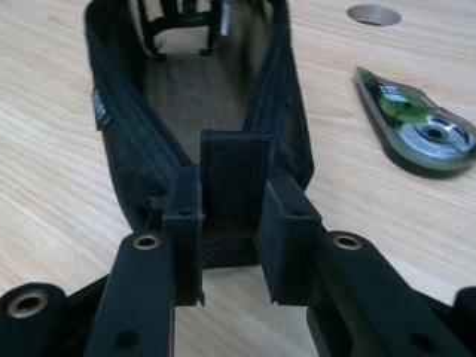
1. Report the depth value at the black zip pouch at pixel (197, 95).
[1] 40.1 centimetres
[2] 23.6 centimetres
[2] 23.6 centimetres
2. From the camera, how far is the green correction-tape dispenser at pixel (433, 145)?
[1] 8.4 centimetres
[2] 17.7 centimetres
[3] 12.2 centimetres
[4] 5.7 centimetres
[2] 17.7 centimetres
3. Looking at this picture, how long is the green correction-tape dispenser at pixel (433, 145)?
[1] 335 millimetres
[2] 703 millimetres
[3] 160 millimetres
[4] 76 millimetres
[4] 76 millimetres
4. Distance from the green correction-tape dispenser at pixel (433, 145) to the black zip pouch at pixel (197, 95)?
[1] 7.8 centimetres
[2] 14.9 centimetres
[2] 14.9 centimetres
